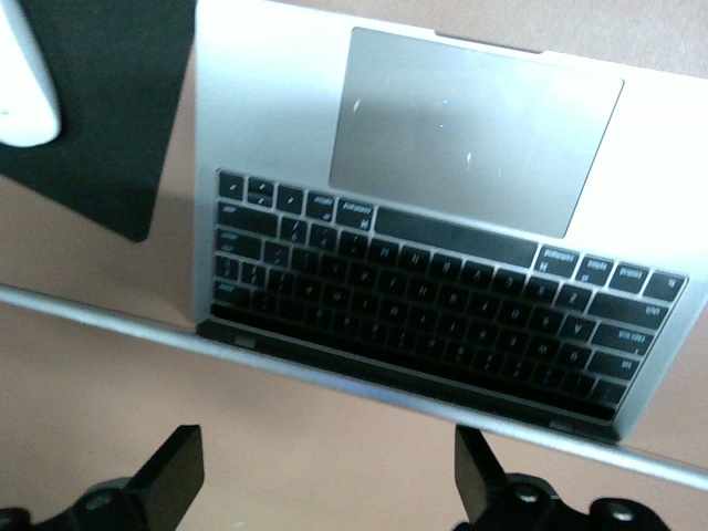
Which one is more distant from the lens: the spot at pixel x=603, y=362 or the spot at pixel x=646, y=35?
spot at pixel x=603, y=362
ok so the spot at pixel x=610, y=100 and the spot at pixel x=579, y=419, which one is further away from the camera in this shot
spot at pixel x=579, y=419
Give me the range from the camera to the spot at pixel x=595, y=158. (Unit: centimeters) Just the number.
21.7
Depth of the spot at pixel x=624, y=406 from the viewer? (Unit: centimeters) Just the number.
26.5
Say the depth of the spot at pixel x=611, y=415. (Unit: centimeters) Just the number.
26.9
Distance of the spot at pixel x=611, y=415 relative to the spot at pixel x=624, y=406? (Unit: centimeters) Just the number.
1.0
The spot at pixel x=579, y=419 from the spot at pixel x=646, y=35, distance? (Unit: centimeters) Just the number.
22.0
